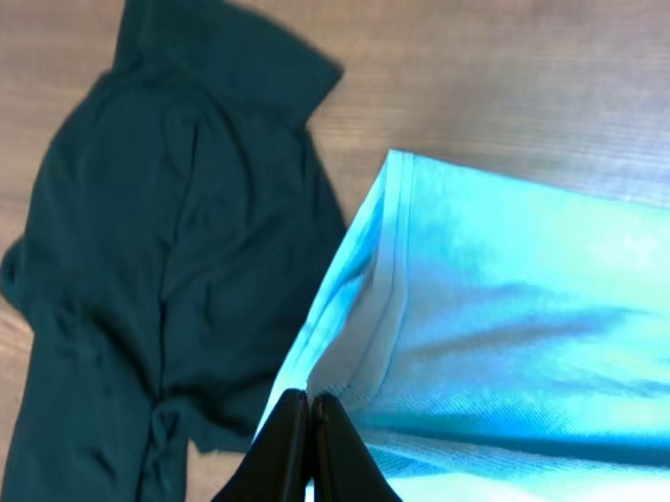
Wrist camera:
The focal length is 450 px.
Input: whats closer to the camera the surface at (112,449) or the surface at (441,205)
Output: the surface at (441,205)
Input: depth from camera for the surface at (413,193)
Output: approximately 0.283 m
Input: What's the distance between the surface at (441,205) and the surface at (112,449)?
Output: approximately 0.318 m
Input: Now find how far the surface at (413,193) is from the surface at (384,197).
Output: approximately 0.018 m
Input: Length of the straight line joining the surface at (235,66) and the surface at (658,154)?
Output: approximately 0.279 m
Input: What depth does the camera see the surface at (658,154) at?
Output: approximately 0.266 m
